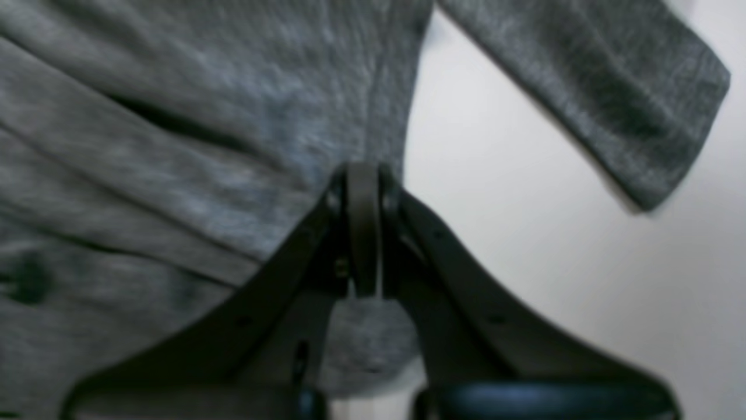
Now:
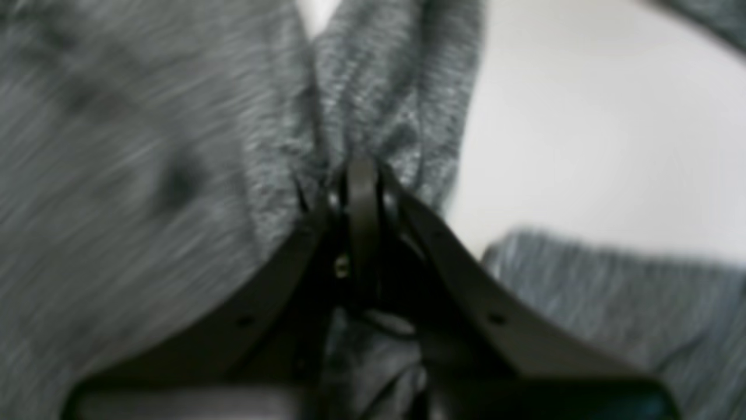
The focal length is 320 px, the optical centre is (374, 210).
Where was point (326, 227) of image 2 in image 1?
on the gripper
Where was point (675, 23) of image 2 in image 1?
out of view
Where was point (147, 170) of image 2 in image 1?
out of view
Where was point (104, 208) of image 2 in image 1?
out of view
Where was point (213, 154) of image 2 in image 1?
out of view
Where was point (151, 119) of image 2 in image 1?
out of view
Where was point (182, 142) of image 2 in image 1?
out of view
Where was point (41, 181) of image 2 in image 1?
out of view
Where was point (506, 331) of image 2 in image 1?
on the gripper
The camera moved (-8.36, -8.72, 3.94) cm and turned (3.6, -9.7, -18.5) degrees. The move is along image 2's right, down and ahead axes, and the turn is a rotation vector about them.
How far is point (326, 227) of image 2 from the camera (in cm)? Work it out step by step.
In image 1: it moves with the camera, so can't triangulate
Depth by eye: about 8.7 cm
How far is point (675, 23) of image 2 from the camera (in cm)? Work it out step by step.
In image 1: out of view, so can't triangulate
Depth by eye: about 13.4 cm
